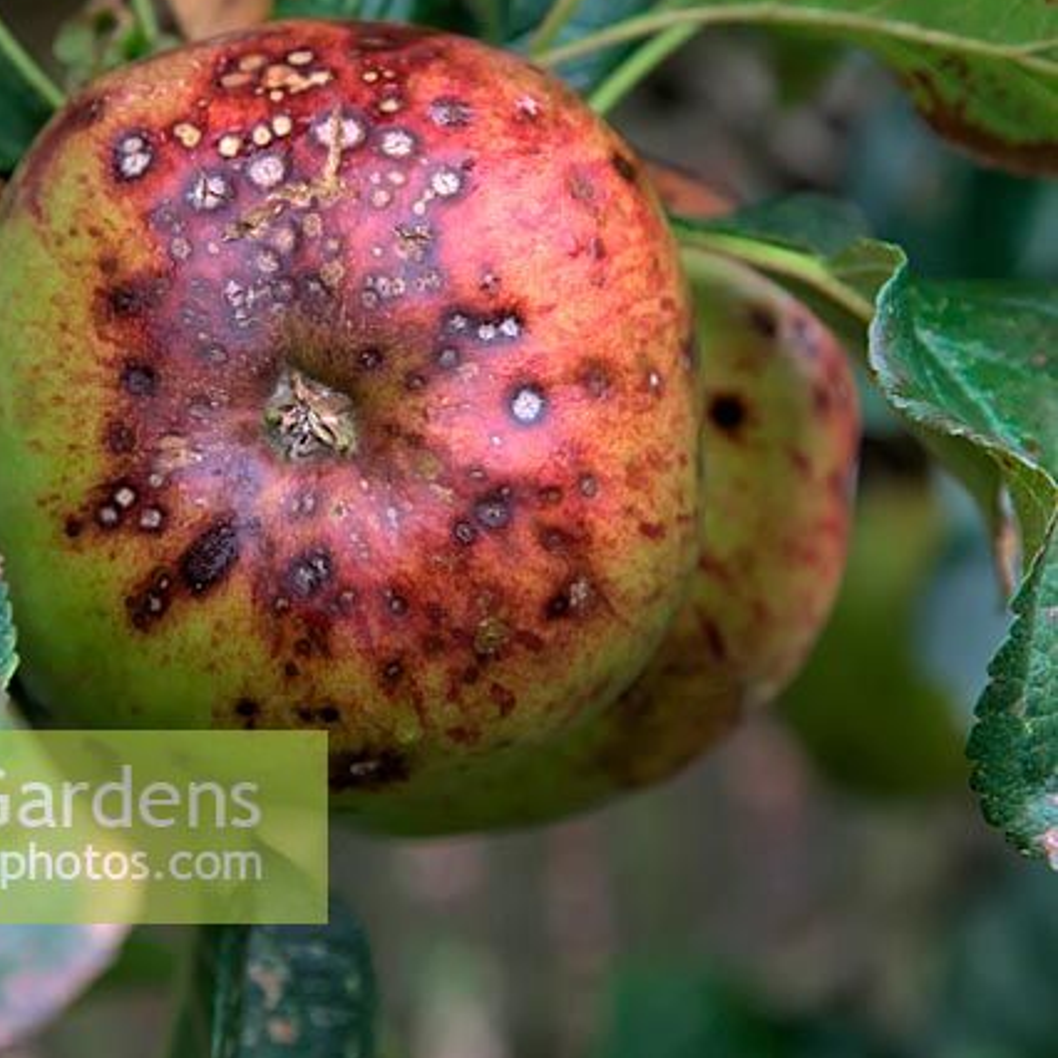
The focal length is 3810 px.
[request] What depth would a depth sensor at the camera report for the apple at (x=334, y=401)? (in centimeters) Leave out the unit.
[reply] 35.9
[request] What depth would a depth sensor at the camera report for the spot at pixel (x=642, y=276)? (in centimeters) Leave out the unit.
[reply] 36.2
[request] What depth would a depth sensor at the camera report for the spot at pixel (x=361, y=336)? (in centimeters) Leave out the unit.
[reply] 35.6
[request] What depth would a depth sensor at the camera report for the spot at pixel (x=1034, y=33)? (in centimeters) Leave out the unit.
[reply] 38.5
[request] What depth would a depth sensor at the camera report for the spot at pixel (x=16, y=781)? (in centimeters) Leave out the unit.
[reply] 31.5
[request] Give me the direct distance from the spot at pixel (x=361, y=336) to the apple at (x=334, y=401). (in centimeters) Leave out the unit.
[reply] 0.7
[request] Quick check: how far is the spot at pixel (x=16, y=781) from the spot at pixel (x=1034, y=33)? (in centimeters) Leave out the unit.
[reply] 13.7
